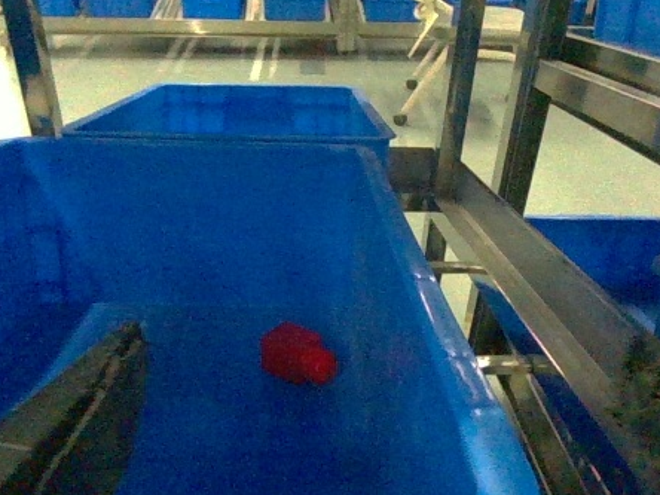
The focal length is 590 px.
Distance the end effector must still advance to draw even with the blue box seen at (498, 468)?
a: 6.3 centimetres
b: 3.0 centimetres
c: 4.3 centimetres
b
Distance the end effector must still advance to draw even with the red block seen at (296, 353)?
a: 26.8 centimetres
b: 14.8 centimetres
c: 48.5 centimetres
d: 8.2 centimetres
a
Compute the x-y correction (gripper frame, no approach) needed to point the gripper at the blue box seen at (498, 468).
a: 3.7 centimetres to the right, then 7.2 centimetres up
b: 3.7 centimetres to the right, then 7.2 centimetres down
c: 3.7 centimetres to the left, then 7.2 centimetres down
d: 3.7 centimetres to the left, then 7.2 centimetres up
b
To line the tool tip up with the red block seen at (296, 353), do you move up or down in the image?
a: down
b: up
a
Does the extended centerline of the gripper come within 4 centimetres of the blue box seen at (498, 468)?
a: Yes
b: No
b
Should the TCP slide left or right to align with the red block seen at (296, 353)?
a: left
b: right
a
